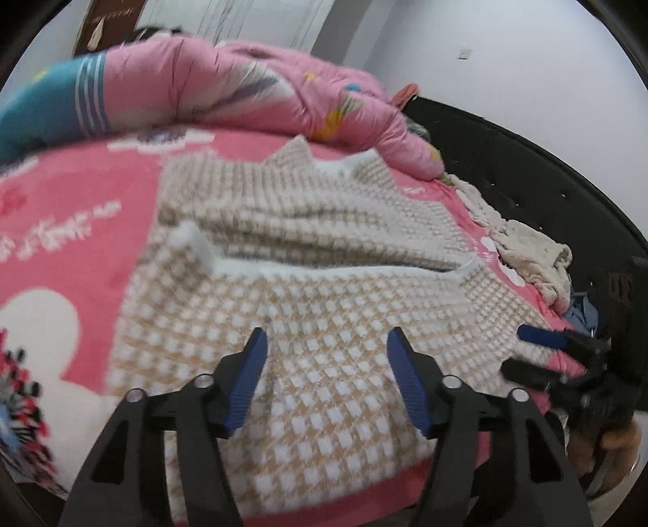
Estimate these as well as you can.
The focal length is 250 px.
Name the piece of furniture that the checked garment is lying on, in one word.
Bed
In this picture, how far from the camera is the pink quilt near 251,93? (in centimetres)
Approx. 51.4 cm.
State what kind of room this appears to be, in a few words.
A bedroom
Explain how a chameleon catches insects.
A chameleon catches insects by shooting out its long, sticky tongue.
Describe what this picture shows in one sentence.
A tan-and-white checked knit garment is spread out on a pink floral bedspread, with black and blue gripper jaws in front of it and a rolled pink quilt behind.
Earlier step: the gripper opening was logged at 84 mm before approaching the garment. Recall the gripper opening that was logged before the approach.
84 mm
